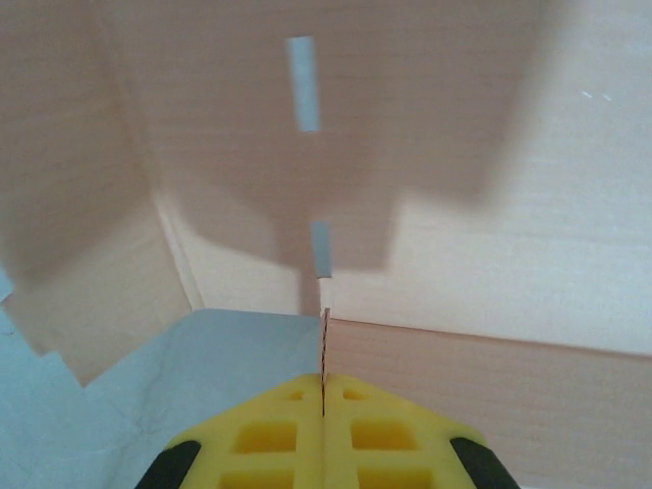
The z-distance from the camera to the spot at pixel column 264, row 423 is 7.0 centimetres.
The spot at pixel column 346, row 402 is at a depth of 7.5 centimetres.
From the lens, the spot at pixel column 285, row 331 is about 16.8 centimetres away.
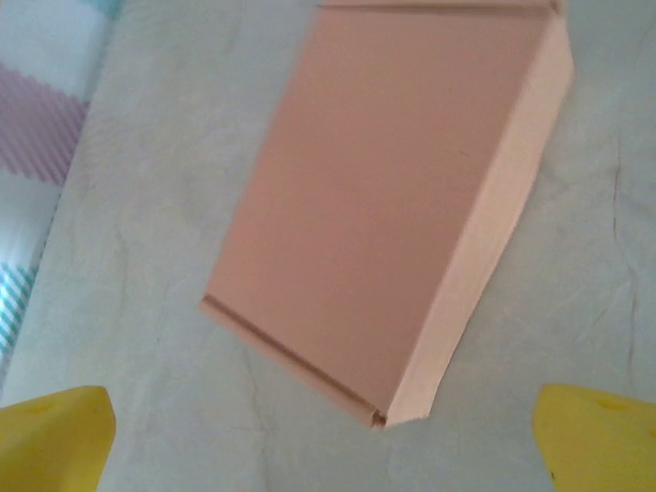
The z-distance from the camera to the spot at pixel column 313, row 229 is 16.6 centimetres.
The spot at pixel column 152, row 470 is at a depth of 25.2 centimetres.
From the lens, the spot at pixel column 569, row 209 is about 15.7 centimetres away.
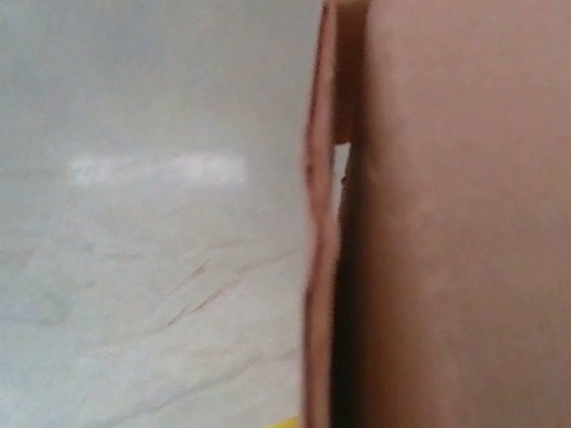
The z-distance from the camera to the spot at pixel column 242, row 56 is 11.1 centimetres.
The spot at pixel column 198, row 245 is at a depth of 13.6 centimetres.
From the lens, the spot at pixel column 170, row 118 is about 11.7 centimetres away.
